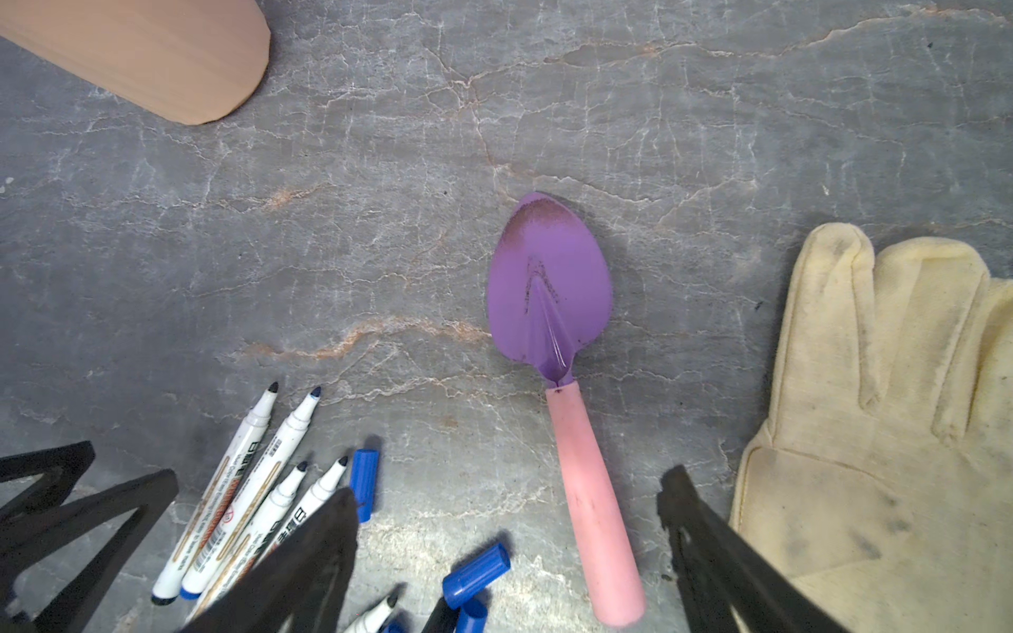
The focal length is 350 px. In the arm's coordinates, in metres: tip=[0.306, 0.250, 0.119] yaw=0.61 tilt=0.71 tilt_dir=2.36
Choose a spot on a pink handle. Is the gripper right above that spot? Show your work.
Pink handle: pixel (610, 572)
Spot straight below the gripper: (539, 447)
Offset right in the image ≈ 0.032 m
Offset up in the image ≈ -0.047 m
Image right, in the arm's axes = (cos(yaw), sin(yaw)) = (cos(0.61), sin(0.61)) = (0.820, 0.573)
Image up, in the arm's axes = (-sin(yaw), cos(yaw)) = (-0.573, 0.820)
Move = offset right × image right + offset up × image up = 0.032 × (0.820, 0.573) + (-0.047) × (-0.573, 0.820) = (0.053, -0.020) m
New position = tip + move = (0.306, 0.250) + (0.053, -0.020) = (0.359, 0.230) m
Length of the move = √(0.053² + (-0.020)²) = 0.057 m
Lined up (within 0.02 m)? 0.057 ≥ 0.02, so no
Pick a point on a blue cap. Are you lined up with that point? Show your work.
Blue cap: pixel (466, 581)
Spot straight below the gripper: (539, 447)
Offset right in the image ≈ -0.038 m
Offset up in the image ≈ -0.059 m
Image right, in the arm's axes = (cos(yaw), sin(yaw)) = (cos(0.61), sin(0.61)) = (0.820, 0.573)
Image up, in the arm's axes = (-sin(yaw), cos(yaw)) = (-0.573, 0.820)
Move = offset right × image right + offset up × image up = -0.038 × (0.820, 0.573) + (-0.059) × (-0.573, 0.820) = (0.003, -0.070) m
New position = tip + move = (0.306, 0.250) + (0.003, -0.070) = (0.309, 0.180) m
Length of the move = √(0.003² + (-0.070)²) = 0.070 m
Lined up (within 0.02 m)? 0.070 ≥ 0.02, so no
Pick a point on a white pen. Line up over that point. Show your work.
White pen: pixel (219, 491)
Spot straight below the gripper: (539, 447)
Offset right in the image ≈ -0.193 m
Offset up in the image ≈ -0.025 m
Image right, in the arm's axes = (cos(yaw), sin(yaw)) = (cos(0.61), sin(0.61)) = (0.820, 0.573)
Image up, in the arm's axes = (-sin(yaw), cos(yaw)) = (-0.573, 0.820)
Move = offset right × image right + offset up × image up = -0.193 × (0.820, 0.573) + (-0.025) × (-0.573, 0.820) = (-0.144, -0.131) m
New position = tip + move = (0.306, 0.250) + (-0.144, -0.131) = (0.162, 0.119) m
Length of the move = √((-0.144)² + (-0.131)²) = 0.195 m
Lined up to begin with (within 0.02 m)? 0.195 ≥ 0.02, so no
